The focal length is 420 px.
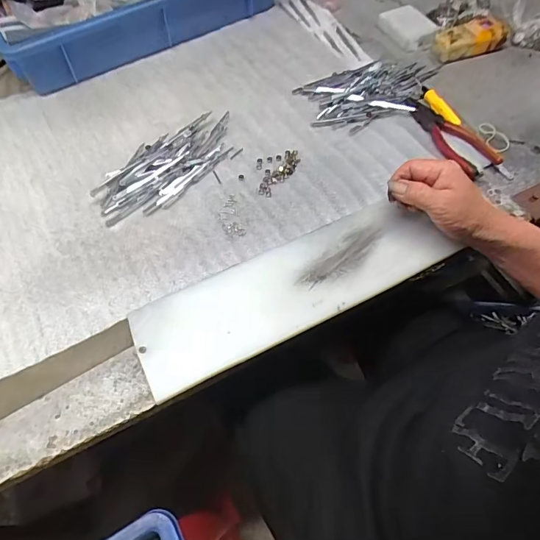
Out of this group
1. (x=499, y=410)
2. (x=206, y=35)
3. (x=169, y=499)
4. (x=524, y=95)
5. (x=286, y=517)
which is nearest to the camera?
(x=499, y=410)

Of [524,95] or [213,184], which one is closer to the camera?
[213,184]

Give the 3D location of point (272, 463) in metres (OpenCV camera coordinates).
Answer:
(0.003, 0.193, 0.414)

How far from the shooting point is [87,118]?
0.538 metres

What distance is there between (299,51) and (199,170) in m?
0.251

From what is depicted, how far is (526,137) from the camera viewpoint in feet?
1.647

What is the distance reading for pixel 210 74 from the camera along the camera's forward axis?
56.9 cm

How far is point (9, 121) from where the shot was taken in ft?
1.757

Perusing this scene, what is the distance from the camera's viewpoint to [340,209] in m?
0.459

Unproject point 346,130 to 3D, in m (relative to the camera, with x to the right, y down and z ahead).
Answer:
(0.096, -0.175, 0.523)

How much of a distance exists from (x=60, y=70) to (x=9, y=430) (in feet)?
1.458

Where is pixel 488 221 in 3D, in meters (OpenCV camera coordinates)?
(0.201, -0.044, 0.383)

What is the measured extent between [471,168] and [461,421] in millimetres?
321

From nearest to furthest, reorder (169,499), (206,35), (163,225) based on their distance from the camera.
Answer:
(163,225) → (206,35) → (169,499)

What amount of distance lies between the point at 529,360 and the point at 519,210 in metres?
0.252

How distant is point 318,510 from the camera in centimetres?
39.7

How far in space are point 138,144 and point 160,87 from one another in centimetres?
10.3

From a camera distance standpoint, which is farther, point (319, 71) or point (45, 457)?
point (319, 71)

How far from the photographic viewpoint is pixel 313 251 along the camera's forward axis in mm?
429

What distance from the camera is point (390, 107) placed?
525 millimetres

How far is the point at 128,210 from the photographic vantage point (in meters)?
0.465

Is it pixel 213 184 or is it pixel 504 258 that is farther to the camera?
pixel 213 184

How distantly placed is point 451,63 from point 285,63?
22.9 cm
